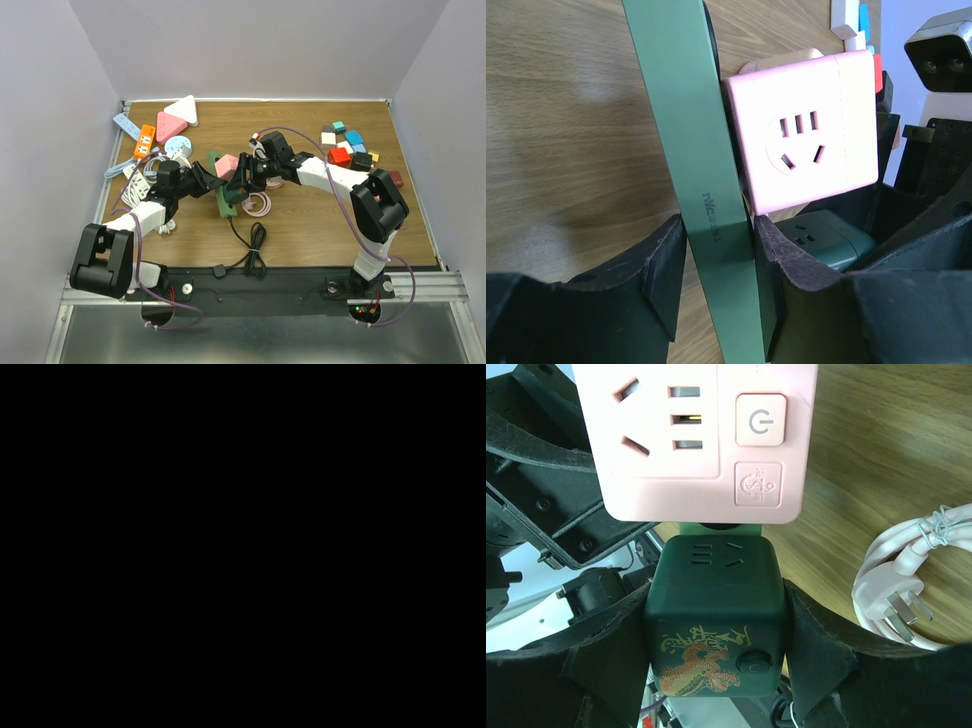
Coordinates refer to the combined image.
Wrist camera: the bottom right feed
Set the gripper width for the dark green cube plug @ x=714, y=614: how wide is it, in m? 0.054 meters, roughly.
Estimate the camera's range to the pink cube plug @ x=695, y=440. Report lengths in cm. Roughly 9.9 centimeters.
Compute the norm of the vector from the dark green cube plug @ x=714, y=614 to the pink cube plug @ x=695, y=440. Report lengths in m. It's about 0.061 meters.
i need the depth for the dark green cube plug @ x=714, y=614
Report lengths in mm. It's 110 millimeters away.
